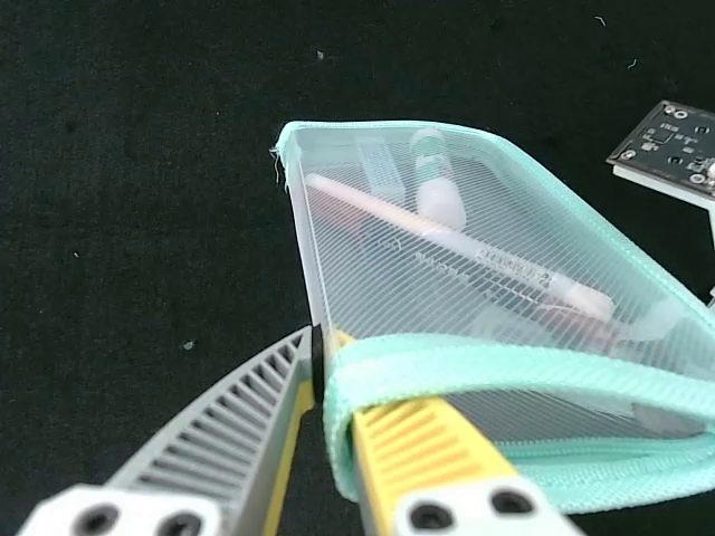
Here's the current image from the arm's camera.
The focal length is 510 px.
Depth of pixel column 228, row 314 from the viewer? 0.267 m
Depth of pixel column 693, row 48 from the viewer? 0.336 m
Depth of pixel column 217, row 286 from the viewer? 0.270 m
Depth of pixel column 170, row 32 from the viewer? 0.308 m
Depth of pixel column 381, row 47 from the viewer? 0.318 m
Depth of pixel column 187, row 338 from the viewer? 0.262 m
